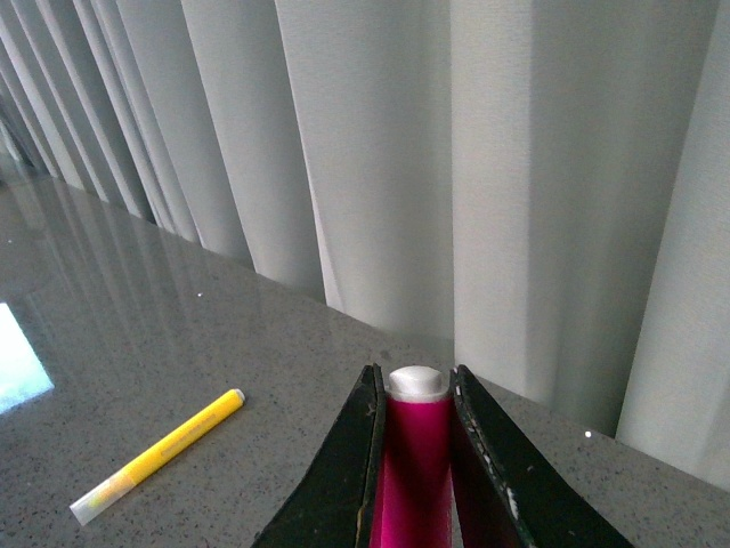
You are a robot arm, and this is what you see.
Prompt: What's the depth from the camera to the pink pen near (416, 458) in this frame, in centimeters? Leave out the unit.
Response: 8.8

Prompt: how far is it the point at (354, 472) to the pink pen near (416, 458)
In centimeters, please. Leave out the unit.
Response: 2.5

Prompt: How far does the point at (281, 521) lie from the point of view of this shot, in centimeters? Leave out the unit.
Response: 5.9

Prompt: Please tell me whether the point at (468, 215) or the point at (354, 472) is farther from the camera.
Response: point at (468, 215)

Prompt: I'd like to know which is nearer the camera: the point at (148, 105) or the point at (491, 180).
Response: point at (491, 180)

